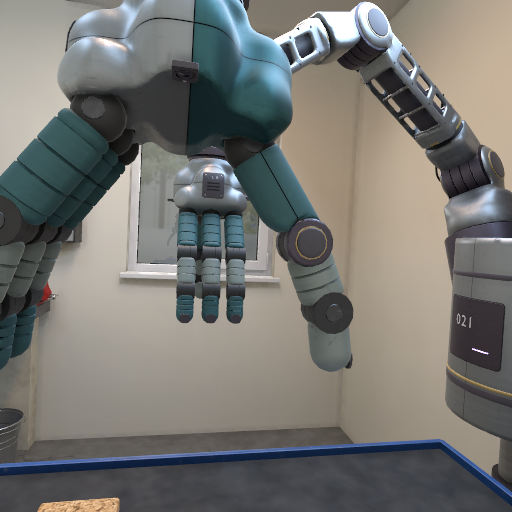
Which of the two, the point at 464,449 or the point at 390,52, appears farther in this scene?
the point at 464,449

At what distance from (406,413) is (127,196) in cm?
197.2

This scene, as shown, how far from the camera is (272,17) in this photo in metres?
2.316

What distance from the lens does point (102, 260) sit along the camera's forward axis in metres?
2.355

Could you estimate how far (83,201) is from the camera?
0.933 ft

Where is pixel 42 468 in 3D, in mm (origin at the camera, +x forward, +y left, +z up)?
(471, 259, -258)

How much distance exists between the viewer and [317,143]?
8.503 ft

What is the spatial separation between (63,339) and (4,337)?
2351mm

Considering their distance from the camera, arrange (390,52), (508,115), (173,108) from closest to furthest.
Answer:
(173,108), (390,52), (508,115)

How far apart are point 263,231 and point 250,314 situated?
1.835 feet

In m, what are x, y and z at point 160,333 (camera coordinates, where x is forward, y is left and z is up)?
(2.443, 0.601, -0.488)

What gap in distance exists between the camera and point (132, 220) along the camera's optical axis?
2461mm

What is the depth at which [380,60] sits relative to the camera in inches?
34.90

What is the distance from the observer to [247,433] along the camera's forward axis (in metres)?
2.547

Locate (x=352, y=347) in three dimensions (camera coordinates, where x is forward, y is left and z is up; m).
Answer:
(2.573, -0.640, -0.607)

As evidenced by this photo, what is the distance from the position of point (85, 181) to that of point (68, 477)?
39.7 cm

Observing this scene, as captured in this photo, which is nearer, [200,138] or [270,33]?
[200,138]

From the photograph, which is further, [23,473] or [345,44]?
[345,44]

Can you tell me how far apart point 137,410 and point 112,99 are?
8.350 feet

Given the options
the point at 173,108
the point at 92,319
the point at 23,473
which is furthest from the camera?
the point at 92,319

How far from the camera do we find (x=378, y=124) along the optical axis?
2363 millimetres

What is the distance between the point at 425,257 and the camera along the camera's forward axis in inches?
73.20

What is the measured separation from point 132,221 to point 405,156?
5.438 ft
